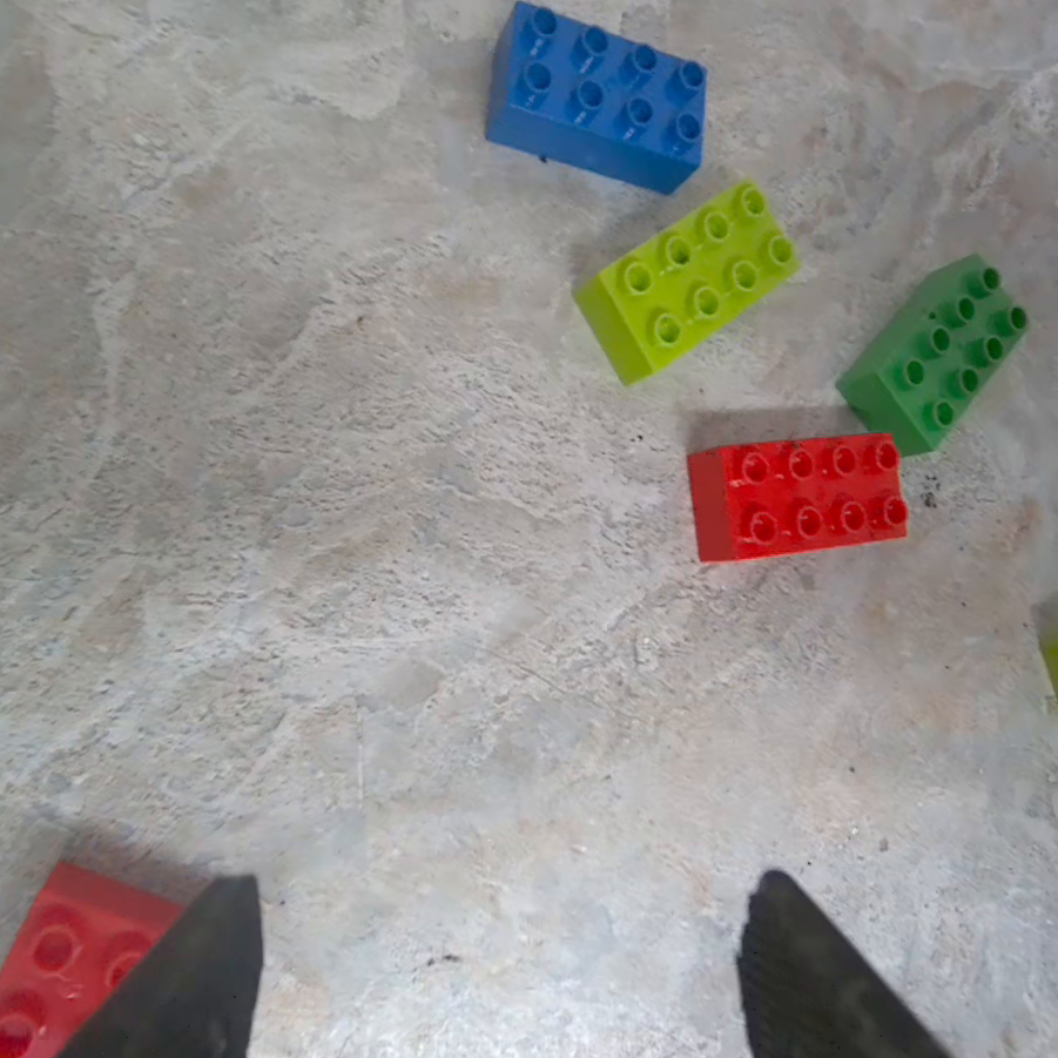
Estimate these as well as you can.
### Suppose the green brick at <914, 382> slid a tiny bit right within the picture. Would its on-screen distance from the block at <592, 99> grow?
yes

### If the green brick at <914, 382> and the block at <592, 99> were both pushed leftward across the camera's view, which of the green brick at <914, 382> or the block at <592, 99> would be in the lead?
the block

